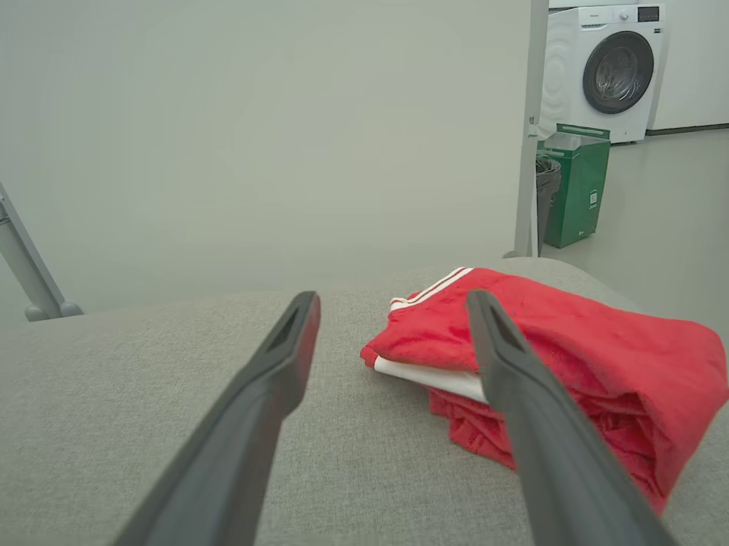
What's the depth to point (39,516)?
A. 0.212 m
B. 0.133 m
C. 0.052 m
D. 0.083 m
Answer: A. 0.212 m
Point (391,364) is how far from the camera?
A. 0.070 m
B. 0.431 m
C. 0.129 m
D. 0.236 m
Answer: D. 0.236 m
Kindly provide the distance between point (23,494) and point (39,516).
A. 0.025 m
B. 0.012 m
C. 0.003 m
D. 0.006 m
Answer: A. 0.025 m
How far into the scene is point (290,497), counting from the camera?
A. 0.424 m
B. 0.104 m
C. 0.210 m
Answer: C. 0.210 m
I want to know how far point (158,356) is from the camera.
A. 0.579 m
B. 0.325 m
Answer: B. 0.325 m
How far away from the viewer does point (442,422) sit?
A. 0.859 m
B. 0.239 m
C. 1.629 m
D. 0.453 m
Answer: B. 0.239 m
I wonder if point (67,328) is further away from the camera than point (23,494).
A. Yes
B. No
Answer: A. Yes
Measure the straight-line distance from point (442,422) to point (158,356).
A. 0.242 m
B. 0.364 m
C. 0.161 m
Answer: A. 0.242 m
